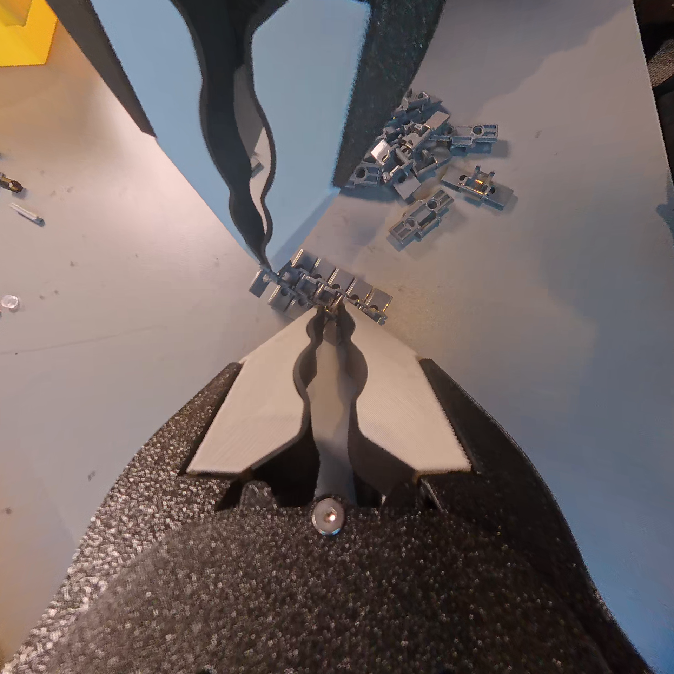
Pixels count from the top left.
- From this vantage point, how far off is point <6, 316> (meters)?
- ~0.178 meters
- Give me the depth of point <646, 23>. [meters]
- ~0.238 meters
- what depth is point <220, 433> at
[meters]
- ~0.072 meters
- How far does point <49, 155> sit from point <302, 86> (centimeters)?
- ~23.9 centimeters
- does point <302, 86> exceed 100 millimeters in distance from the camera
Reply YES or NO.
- NO
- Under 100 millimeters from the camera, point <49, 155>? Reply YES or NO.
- NO
